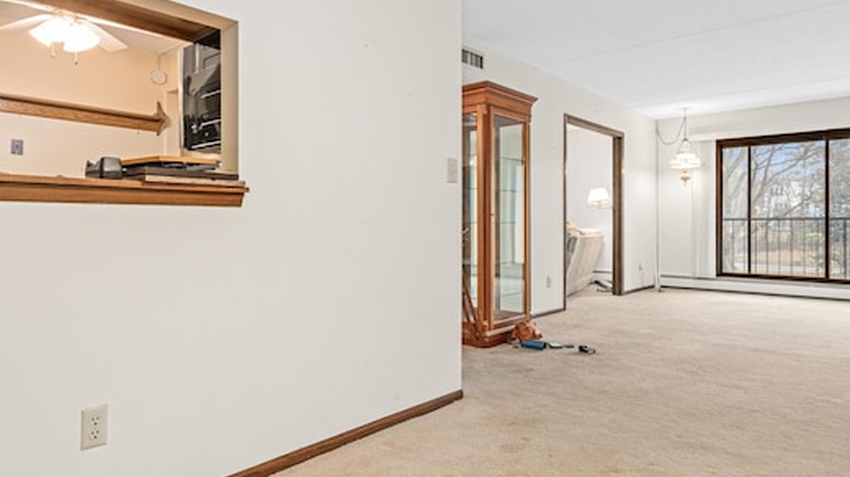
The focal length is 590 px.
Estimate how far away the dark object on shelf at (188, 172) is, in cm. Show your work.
Opposite edges: (124, 172), (237, 174)
Actual span ~ 34.9 cm
Span in the image = sqrt((237 - 124)**2 + (174 - 172)**2) = 113 px
Distance from the camera = focal length * actual span / span in the image = 590 * 34.9 / 113 = 182.2 cm
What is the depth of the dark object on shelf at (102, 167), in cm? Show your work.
Opposite edges: (84, 168), (124, 171)
Actual span ~ 11.7 cm
Span in the image = sqrt((124 - 84)**2 + (171 - 168)**2) = 40 px
Distance from the camera = focal length * actual span / span in the image = 590 * 11.7 / 40 = 172.6 cm
